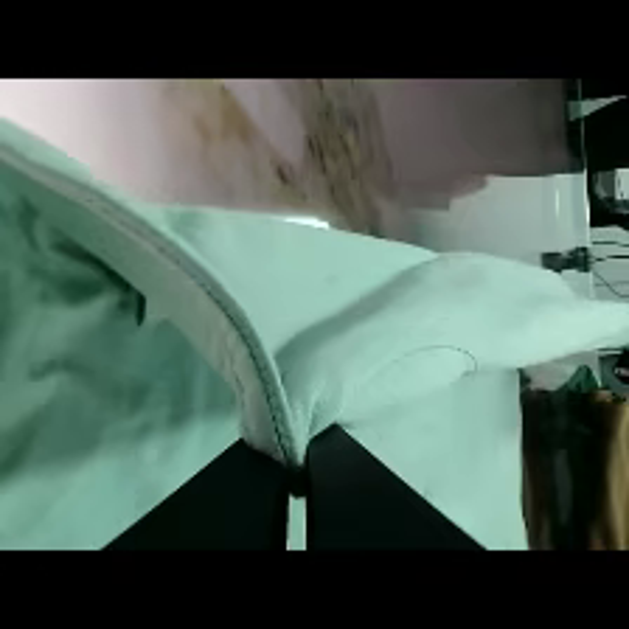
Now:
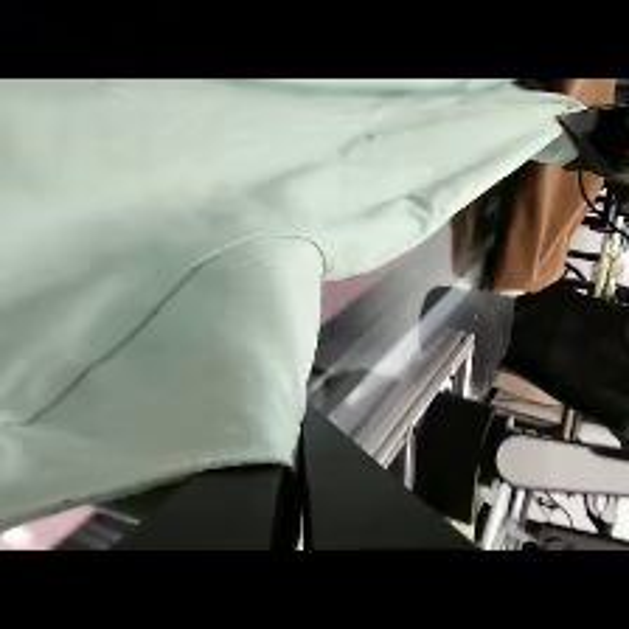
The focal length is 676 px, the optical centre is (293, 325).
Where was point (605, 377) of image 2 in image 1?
out of view
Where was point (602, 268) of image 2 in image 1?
out of view
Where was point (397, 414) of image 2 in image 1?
out of view
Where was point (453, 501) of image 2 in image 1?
out of view
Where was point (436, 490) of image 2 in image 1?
out of view
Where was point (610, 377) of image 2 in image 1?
out of view
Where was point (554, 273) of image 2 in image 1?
out of view
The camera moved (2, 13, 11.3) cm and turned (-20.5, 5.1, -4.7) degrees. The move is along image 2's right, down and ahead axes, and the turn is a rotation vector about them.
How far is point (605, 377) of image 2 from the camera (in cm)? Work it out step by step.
Same point in image 1: out of view, so can't triangulate
Depth by eye ≈ 180.1 cm
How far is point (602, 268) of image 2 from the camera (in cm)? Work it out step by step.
Same point in image 1: out of view, so can't triangulate
Depth by eye ≈ 259.9 cm
